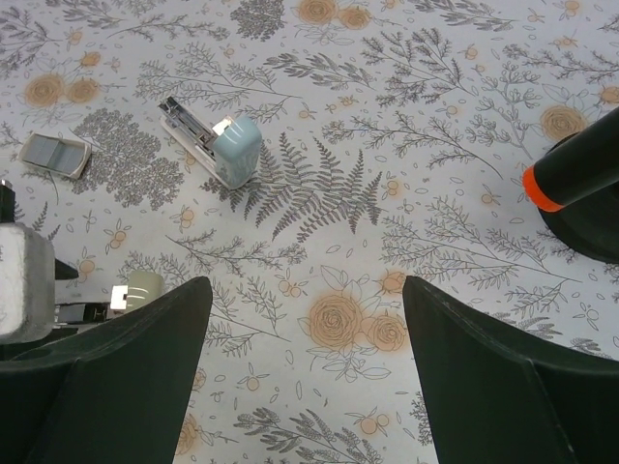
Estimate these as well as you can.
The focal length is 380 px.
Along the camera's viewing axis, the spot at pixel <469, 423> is 88 mm out.
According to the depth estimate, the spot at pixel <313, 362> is 285 mm from the camera.
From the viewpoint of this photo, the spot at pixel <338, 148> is 338 mm away.
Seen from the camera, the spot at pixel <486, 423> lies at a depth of 79 mm.
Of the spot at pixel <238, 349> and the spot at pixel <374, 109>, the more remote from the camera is the spot at pixel <374, 109>.
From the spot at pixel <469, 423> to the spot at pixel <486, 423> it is 10 mm.
